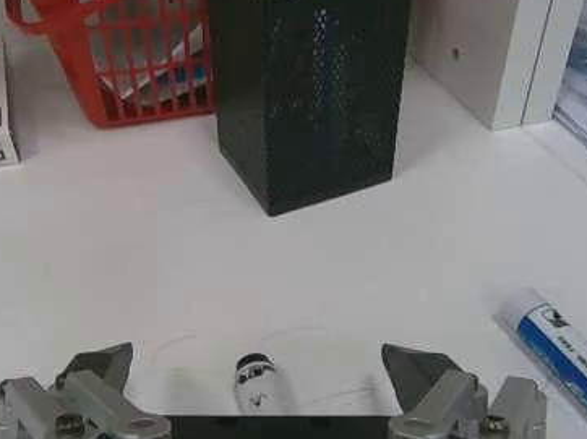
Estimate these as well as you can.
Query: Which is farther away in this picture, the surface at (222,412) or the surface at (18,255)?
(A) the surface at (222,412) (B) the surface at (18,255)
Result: B
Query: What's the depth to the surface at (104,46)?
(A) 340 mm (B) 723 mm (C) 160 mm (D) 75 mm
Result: A
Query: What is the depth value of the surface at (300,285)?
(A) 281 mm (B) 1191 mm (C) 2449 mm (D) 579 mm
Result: A
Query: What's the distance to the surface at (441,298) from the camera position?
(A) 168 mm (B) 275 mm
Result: B
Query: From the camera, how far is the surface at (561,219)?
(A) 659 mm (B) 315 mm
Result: B
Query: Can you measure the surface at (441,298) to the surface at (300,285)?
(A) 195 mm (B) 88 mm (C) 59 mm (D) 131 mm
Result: C
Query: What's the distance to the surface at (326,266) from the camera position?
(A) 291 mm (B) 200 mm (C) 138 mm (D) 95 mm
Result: A
